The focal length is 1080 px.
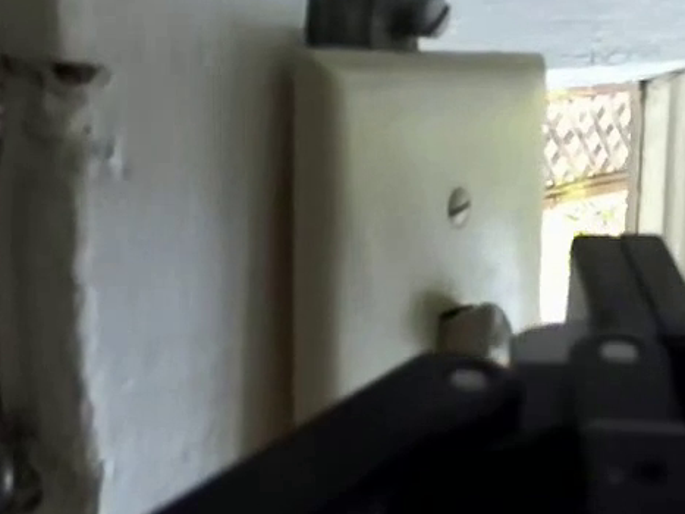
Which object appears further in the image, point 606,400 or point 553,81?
point 553,81

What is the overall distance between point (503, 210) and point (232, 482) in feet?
0.34

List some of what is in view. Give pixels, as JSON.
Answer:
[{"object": "small protruding toggle", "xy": [477, 332]}]

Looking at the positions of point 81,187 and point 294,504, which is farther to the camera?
point 81,187

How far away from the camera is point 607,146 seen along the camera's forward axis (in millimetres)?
362

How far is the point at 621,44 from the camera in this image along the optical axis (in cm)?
30.7

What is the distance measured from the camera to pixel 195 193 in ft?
0.51

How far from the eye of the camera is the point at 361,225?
0.17 meters

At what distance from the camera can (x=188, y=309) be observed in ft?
0.52

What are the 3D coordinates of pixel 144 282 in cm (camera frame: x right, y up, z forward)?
(-2.7, -0.3, 15.1)

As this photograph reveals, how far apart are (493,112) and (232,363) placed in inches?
2.58

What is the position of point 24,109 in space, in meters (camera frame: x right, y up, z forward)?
(-0.041, 0.019, 0.142)

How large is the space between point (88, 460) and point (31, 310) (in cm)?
2.2

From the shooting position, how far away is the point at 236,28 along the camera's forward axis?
155 millimetres

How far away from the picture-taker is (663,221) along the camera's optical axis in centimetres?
36.9

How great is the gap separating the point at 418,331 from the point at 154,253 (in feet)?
0.17

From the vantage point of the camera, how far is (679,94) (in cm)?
36.0
